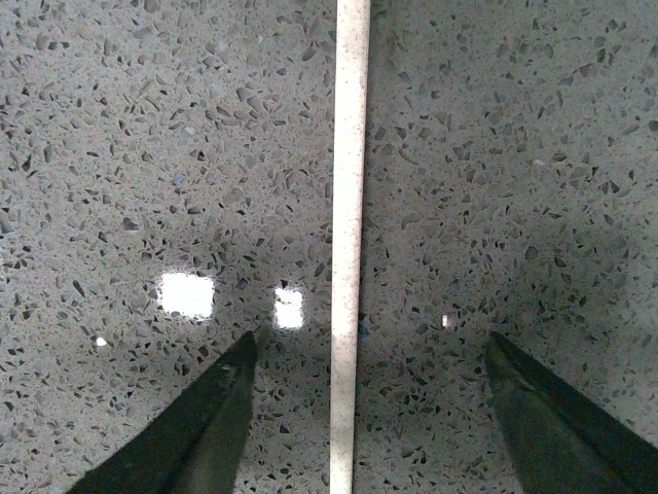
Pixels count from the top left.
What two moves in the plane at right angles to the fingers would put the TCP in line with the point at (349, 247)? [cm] Left: 0.3 cm; up: 2.3 cm
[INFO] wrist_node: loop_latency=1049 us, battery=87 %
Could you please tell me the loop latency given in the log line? 1049 us
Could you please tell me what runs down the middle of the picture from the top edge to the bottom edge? A long, narrow, pale strip
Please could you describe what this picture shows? A dark grey, speckled, shiny surface with a pale strip running down the middle, a few bright reflections, and two blurry dark gripper fingers near the bottom.
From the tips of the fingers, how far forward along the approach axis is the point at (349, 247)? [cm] 0.7 cm
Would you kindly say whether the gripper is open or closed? The gripper is open.
